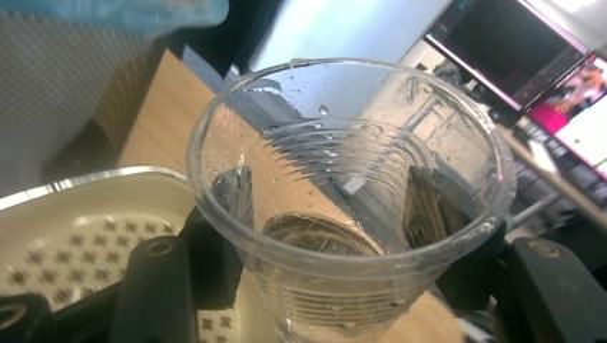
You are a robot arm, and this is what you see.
| the surface at (365, 39)/the surface at (56, 17) closer to camera | surface at (56, 17) |
| measured distance the surface at (277, 26) to the surface at (56, 17) (m) | 1.8 |
| depth to the surface at (277, 26) (m) | 1.8 |
| camera depth of the surface at (476, 55) (m) | 1.6 |
| depth of the surface at (425, 46) (m) | 1.6 |
| straight-line distance the surface at (425, 46) to the surface at (551, 16) (m) | 0.6 |
| the surface at (345, 23) z distance from camera (m) | 1.6 |
